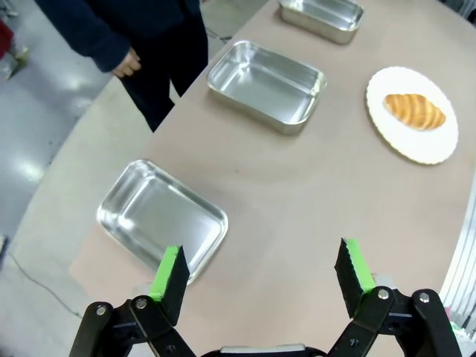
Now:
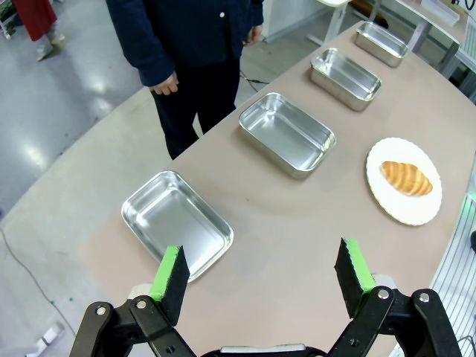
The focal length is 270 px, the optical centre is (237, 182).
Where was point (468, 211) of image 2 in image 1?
out of view
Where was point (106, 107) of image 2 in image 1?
[84, 103]
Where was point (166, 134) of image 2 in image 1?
[145, 115]
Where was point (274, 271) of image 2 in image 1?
[285, 248]
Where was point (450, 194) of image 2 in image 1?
[464, 121]
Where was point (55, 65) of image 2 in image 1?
[24, 77]
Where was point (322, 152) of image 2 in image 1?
[313, 97]
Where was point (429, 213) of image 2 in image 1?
[448, 148]
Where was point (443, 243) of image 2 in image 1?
[467, 178]
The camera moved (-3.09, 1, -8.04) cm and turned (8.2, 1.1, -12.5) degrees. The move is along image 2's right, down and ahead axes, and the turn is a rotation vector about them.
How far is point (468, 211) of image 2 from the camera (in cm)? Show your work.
Same point in image 1: out of view, so can't triangulate
Estimated depth ≈ 64.7 cm
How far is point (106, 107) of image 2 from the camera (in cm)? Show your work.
Same point in image 1: (84, 103)
Lens distortion: too large to triangulate
Estimated depth ≈ 170.6 cm
